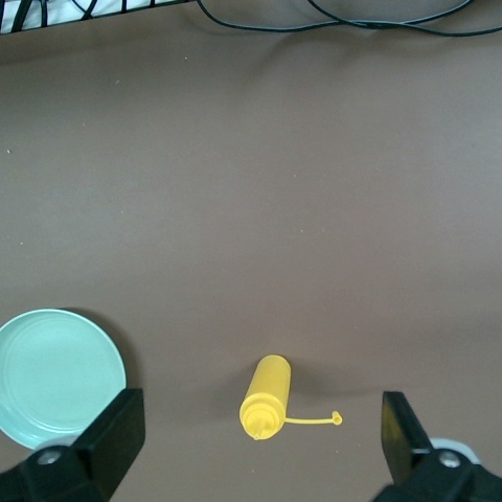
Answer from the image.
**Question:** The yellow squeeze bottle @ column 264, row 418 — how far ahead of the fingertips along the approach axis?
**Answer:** 9.1 inches

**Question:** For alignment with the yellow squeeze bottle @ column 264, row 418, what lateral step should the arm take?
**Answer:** left: 0.7 inches

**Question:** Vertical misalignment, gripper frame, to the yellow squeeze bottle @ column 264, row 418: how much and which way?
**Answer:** down: 5.3 inches

